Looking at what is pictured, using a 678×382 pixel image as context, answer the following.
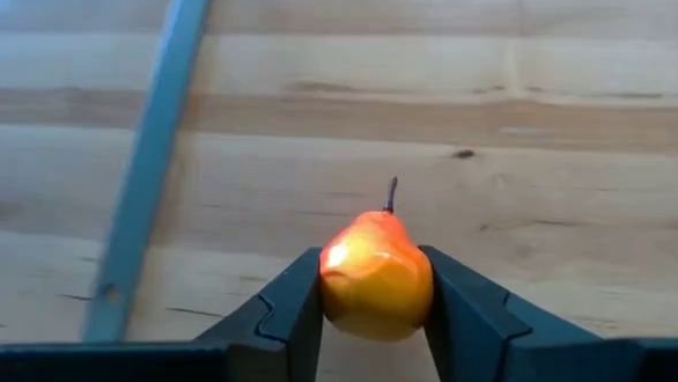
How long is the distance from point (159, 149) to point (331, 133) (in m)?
0.06

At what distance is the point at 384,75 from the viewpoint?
137mm

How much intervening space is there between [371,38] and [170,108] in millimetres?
81

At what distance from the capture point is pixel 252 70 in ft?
0.47

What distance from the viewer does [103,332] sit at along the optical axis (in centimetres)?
12.1

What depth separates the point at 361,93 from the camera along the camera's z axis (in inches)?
5.34

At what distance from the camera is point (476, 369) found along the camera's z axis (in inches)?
2.68

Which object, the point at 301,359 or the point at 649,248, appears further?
the point at 649,248

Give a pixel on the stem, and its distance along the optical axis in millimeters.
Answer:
(390,199), 122 millimeters

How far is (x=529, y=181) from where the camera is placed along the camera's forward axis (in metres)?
0.12

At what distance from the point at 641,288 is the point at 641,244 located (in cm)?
1.3

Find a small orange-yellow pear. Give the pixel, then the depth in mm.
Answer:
[375, 281], 81 mm

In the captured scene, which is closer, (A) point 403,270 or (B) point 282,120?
(A) point 403,270

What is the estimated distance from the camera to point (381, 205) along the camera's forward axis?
0.12m

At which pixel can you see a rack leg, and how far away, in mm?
(147, 161), 137 mm

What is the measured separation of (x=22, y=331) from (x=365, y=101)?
0.465ft

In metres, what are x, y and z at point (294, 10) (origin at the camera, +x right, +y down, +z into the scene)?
(-0.018, -0.072, 0.150)

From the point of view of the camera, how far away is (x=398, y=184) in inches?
4.86

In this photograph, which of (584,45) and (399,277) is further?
(584,45)

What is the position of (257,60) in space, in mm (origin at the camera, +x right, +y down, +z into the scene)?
(-31, -50, 145)
